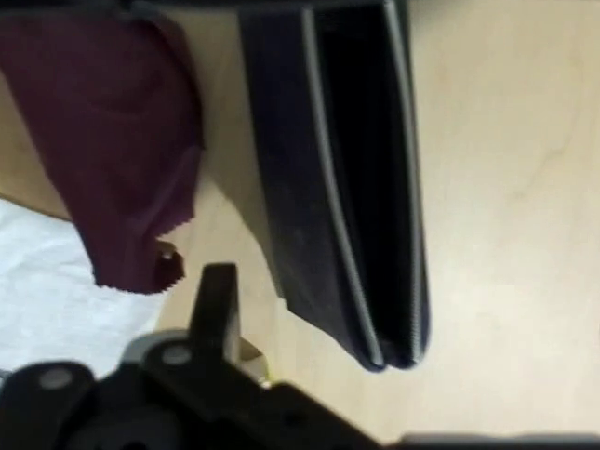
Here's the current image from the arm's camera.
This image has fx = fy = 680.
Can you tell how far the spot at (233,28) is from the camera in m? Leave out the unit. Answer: 0.325
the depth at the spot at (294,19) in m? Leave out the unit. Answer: 0.220
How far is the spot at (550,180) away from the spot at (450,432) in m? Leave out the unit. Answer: 0.146
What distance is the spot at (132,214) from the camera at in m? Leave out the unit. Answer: 0.272
